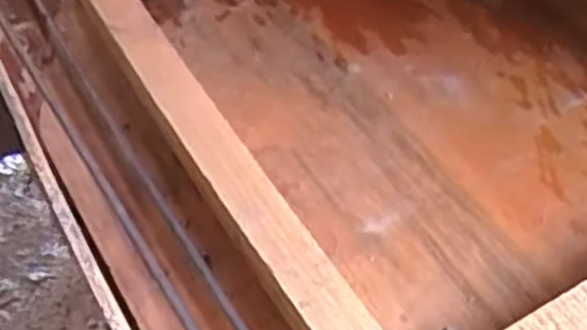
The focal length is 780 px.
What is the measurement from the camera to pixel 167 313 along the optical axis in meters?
0.511

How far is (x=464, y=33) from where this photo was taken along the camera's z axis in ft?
2.248

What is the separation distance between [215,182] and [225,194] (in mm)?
12

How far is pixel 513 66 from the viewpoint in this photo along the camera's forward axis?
2.111 feet

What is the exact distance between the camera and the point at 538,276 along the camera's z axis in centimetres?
50.6

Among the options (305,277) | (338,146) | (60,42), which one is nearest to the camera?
(305,277)

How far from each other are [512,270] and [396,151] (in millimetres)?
132

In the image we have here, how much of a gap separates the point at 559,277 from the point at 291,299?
0.611 ft

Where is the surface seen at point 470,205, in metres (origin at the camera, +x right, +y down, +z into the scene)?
(0.128, 0.029, 0.550)

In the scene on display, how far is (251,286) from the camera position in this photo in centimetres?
53.5

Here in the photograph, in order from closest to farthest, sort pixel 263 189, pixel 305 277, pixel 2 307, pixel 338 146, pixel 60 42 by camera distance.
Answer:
1. pixel 305 277
2. pixel 263 189
3. pixel 338 146
4. pixel 60 42
5. pixel 2 307

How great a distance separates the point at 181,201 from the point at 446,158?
201 mm

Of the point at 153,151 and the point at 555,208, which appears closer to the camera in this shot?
the point at 555,208

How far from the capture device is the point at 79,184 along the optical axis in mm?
587

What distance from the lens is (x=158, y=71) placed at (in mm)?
589

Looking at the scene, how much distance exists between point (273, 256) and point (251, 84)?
8.41 inches

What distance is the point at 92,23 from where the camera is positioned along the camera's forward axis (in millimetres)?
686

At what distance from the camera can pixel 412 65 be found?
653 millimetres

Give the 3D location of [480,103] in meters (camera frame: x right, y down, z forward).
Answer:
(0.152, -0.051, 0.622)

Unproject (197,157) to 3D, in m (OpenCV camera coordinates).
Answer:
(-0.063, -0.005, 0.529)

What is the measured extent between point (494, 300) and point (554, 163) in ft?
0.435

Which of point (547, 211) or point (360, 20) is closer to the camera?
point (547, 211)

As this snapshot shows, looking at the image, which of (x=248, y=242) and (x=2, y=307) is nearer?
(x=248, y=242)
